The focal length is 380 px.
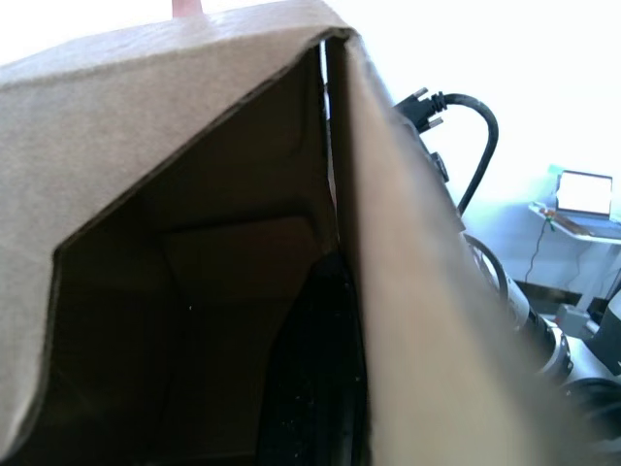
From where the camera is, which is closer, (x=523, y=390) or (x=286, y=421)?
(x=523, y=390)

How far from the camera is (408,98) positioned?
18.6 centimetres

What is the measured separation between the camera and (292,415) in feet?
0.205

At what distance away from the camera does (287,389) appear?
0.211 feet

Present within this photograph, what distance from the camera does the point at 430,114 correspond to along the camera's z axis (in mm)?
183

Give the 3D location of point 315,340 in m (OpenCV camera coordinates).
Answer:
(0.001, 0.019, 0.066)

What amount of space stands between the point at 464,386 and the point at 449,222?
0.020m

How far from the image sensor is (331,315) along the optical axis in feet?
0.226

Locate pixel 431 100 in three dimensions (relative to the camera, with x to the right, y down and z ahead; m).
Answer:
(0.057, -0.062, 0.181)

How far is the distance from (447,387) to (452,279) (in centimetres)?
1.4

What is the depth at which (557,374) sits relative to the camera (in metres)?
0.297

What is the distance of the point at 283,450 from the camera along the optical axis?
6.1 centimetres

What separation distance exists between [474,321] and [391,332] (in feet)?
0.062

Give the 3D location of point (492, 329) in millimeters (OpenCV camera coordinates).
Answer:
(19, 11, 41)

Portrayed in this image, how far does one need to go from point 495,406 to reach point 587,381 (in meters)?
0.336

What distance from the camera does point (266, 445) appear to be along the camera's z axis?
0.062 metres

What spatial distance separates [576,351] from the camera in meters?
0.312

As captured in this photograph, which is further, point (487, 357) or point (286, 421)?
point (286, 421)
